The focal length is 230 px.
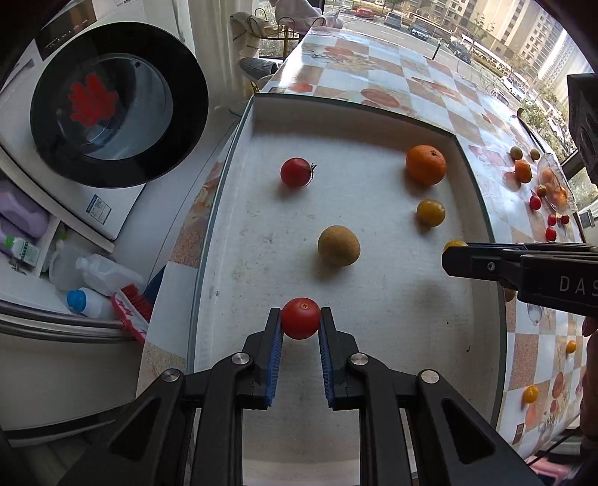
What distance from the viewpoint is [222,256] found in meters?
0.15

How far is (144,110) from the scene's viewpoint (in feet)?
1.55

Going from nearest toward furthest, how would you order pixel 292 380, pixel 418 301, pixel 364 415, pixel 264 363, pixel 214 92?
pixel 364 415
pixel 264 363
pixel 292 380
pixel 418 301
pixel 214 92

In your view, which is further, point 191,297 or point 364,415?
point 191,297

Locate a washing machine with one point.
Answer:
(105,112)

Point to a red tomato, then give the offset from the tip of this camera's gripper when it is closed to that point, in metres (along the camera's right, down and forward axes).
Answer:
[301, 318], offset (0.000, -0.005, -0.024)

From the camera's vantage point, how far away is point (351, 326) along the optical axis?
0.14 meters

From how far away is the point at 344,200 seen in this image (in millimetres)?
171

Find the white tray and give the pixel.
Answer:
(239, 209)

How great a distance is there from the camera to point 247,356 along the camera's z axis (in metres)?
0.08

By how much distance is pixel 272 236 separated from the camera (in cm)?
15.7

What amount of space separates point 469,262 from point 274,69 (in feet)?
3.16

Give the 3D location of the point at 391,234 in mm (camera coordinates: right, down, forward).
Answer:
(68, -16, 165)

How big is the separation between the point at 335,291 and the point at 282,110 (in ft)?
0.54

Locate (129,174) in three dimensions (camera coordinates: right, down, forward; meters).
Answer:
(-0.490, -0.233, 0.494)

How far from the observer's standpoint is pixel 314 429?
0.12 metres

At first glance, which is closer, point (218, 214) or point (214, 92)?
point (218, 214)

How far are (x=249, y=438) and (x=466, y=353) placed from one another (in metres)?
0.17

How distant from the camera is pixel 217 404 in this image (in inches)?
2.16

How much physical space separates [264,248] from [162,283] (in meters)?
0.08
